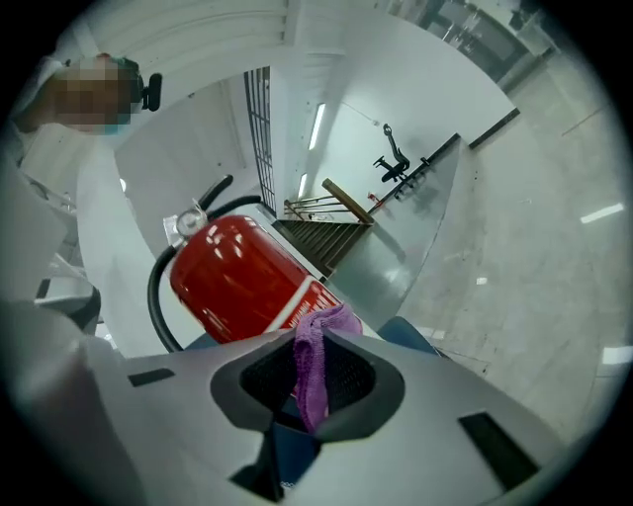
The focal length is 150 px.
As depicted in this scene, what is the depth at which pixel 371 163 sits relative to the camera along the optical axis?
2.791 metres

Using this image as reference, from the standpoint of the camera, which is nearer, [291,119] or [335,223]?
[291,119]

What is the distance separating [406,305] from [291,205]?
438.0 cm

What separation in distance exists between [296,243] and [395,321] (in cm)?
199.4

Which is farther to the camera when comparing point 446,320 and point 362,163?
point 362,163

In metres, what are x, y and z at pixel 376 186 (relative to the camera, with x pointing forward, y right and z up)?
(3.155, 1.476, 1.637)

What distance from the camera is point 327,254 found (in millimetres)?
2716

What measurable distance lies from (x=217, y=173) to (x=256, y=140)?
2806 mm

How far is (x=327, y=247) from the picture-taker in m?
2.864

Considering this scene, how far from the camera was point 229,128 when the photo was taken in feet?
12.305

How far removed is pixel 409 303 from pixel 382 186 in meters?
3.252

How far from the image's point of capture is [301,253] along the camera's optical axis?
2.252 metres

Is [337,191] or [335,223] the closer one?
[337,191]

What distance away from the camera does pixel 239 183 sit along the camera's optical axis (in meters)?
5.627

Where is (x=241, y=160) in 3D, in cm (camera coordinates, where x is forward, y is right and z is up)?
(528.3, -299.0, 401.1)

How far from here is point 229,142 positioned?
4.186 metres

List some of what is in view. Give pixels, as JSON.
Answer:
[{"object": "purple cloth", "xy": [318, 342]}, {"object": "red fire extinguisher", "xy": [242, 282]}]

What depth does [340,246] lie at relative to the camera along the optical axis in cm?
268.0
